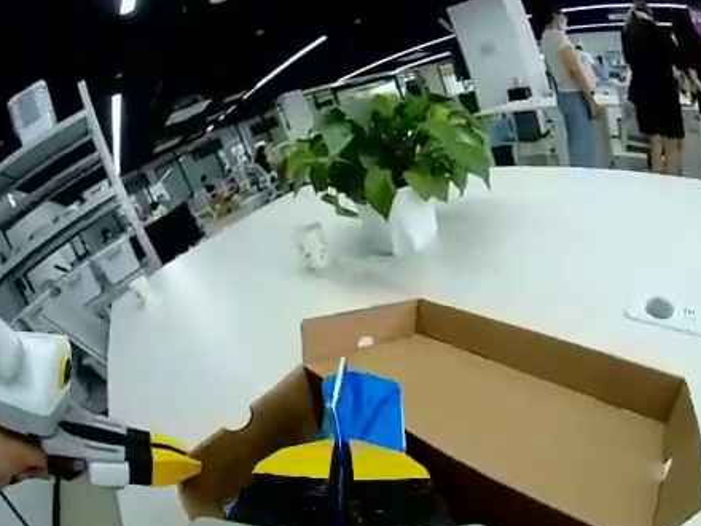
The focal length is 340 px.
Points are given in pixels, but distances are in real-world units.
<question>Judging from the image, how far is the spot at (360, 212) from the spot at (376, 192)?</question>
<answer>Best guess: 0.14 m.</answer>
<question>Estimate the distance between the camera and the spot at (462, 23).</question>
<answer>Its depth is about 4.32 m.</answer>
<question>Need depth of the spot at (360, 212) from the camera.</question>
<answer>0.62 m or so.</answer>
<question>Tell me how far into the scene the spot at (273, 120) sits, measured from the camera.</question>
<answer>6.03 m, roughly.</answer>
<question>dist the spot at (273, 120) to the spot at (550, 145)?</question>
<answer>About 4.88 m apart.</answer>
<question>How far from the camera would you say the spot at (550, 145) is?</question>
<answer>Somewhere near 3.60 m.</answer>
